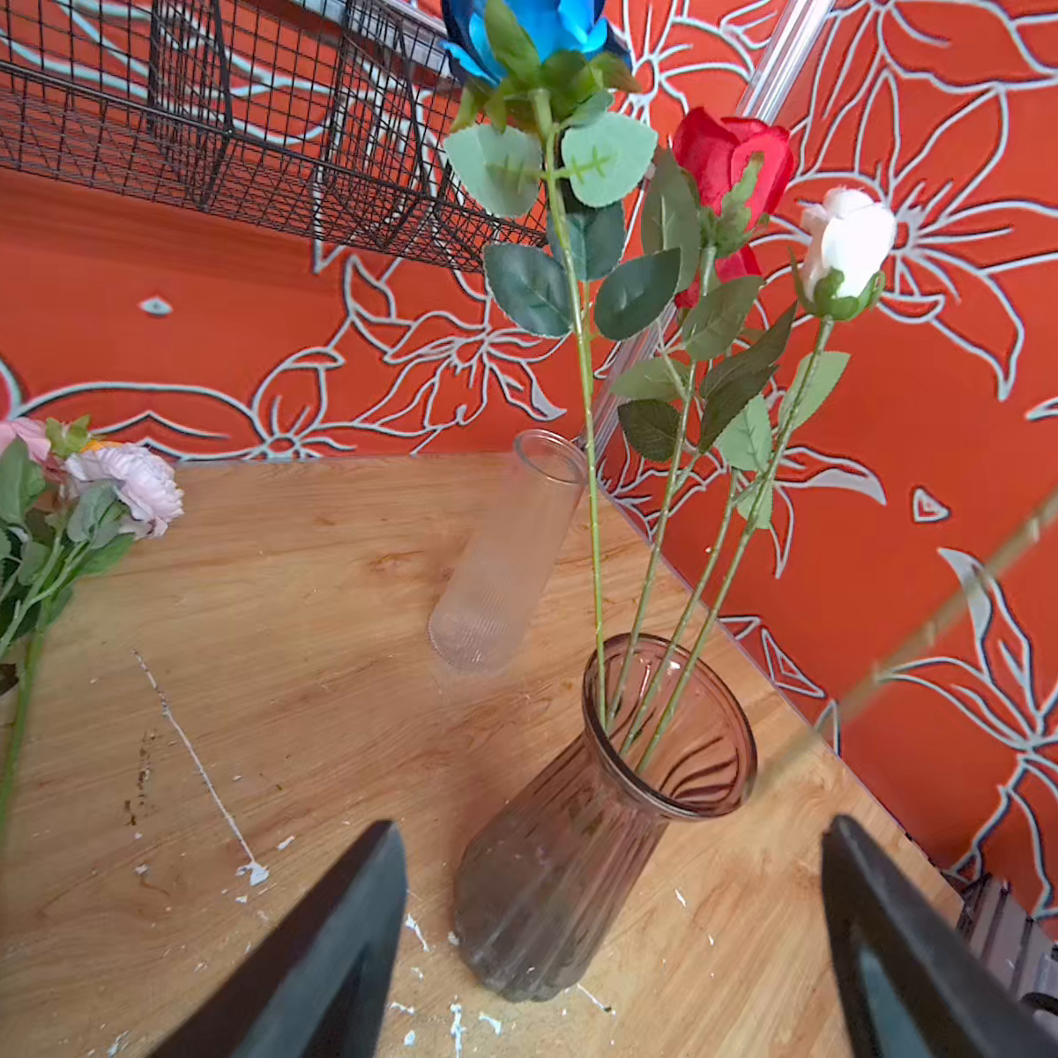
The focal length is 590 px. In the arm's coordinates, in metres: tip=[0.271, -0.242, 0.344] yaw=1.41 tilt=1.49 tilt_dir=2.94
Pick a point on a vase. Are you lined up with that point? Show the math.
Vase: at (551, 865)
Where the gripper would land, going straight down: below the picture
Error right in the picture ≈ 0.073 m
Error up in the picture ≈ 0.124 m
Picture right, in the arm's axes = (cos(yaw), sin(yaw)) = (cos(1.41), sin(1.41)) = (0.160, 0.987)
Picture up, in the arm's axes = (-sin(yaw), cos(yaw)) = (-0.987, 0.160)
Move = error right * picture right + error up * picture up = 0.073 * (0.160, 0.987) + 0.124 * (-0.987, 0.160) = (-0.111, 0.092) m
Goal = tip + move = (0.271, -0.242) + (-0.111, 0.092) = (0.160, -0.150) m
Length of the move = sqrt((-0.111)^2 + 0.092^2) = 0.144 m
Lined up (within 0.02 m)? 0.144 >= 0.02, so no
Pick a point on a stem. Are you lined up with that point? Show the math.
Stem: at (539, 97)
Where the gripper would land, going straight down: below the picture
Error right in the picture ≈ -0.063 m
Error up in the picture ≈ 0.208 m
Picture right, in the arm's axes = (cos(yaw), sin(yaw)) = (cos(1.41), sin(1.41)) = (0.160, 0.987)
Picture up, in the arm's axes = (-sin(yaw), cos(yaw)) = (-0.987, 0.160)
Move = error right * picture right + error up * picture up = -0.063 * (0.160, 0.987) + 0.208 * (-0.987, 0.160) = (-0.215, -0.029) m
Goal = tip + move = (0.271, -0.242) + (-0.215, -0.029) = (0.056, -0.271) m
Length of the move = sqrt((-0.215)^2 + (-0.029)^2) = 0.217 m
Lined up (within 0.02 m)? 0.217 >= 0.02, so no
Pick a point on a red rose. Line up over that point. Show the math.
Red rose: at (715, 145)
Where the gripper would land, going straight down: below the picture
Error right in the picture ≈ 0.013 m
Error up in the picture ≈ 0.265 m
Picture right, in the arm's axes = (cos(yaw), sin(yaw)) = (cos(1.41), sin(1.41)) = (0.160, 0.987)
Picture up, in the arm's axes = (-sin(yaw), cos(yaw)) = (-0.987, 0.160)
Move = error right * picture right + error up * picture up = 0.013 * (0.160, 0.987) + 0.265 * (-0.987, 0.160) = (-0.259, 0.055) m
Goal = tip + move = (0.271, -0.242) + (-0.259, 0.055) = (0.012, -0.187) m
Length of the move = sqrt((-0.259)^2 + 0.055^2) = 0.265 m
Already lined up (within 0.02 m)? 0.265 >= 0.02, so no
